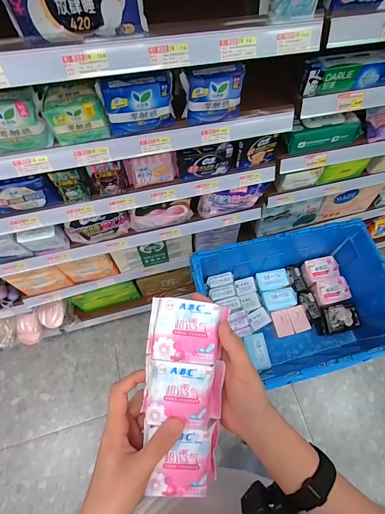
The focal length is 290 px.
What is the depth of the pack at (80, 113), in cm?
54.9
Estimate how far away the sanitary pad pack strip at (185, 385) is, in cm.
32.5
